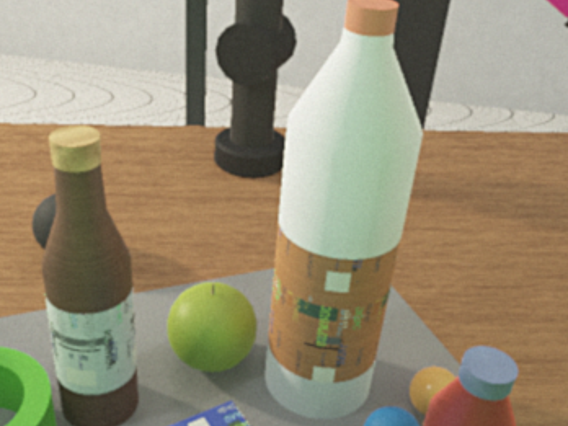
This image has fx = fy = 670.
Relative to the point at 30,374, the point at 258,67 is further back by 305 mm.
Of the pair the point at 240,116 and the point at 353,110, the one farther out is the point at 240,116.
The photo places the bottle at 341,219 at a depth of 432 mm.
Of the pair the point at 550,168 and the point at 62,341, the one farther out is the point at 550,168.
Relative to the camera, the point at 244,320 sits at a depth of 535 mm.
